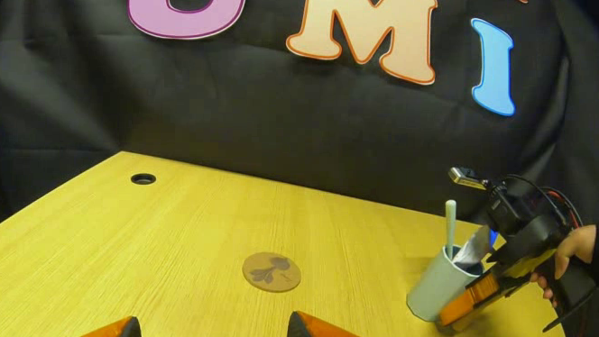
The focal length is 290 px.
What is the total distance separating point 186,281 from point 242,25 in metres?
0.539

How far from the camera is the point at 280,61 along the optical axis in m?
0.565

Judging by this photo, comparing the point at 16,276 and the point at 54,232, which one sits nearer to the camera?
the point at 16,276

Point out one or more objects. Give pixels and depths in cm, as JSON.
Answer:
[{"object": "round brown coaster", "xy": [272, 271], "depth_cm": 36.8}, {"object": "yellow wood-grain desktop", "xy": [146, 265], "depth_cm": 30.8}]

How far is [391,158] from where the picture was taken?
67.2 centimetres

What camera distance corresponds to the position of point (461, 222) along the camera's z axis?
2.422 ft

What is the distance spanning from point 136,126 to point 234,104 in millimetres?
239

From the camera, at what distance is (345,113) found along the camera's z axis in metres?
0.624

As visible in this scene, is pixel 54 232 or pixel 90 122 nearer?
pixel 54 232

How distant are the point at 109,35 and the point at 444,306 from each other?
2.730 ft

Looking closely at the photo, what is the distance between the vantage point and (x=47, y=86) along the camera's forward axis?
0.464 m

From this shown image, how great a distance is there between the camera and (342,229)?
0.544 metres

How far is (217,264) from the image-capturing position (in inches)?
14.03

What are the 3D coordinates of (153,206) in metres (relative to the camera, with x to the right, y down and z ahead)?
(-0.249, 0.073, 0.446)

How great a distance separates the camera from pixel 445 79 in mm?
604

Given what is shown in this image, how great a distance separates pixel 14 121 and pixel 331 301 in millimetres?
833

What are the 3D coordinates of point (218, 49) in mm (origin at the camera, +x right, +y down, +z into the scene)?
(-148, -285, 535)

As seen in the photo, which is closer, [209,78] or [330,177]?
[209,78]
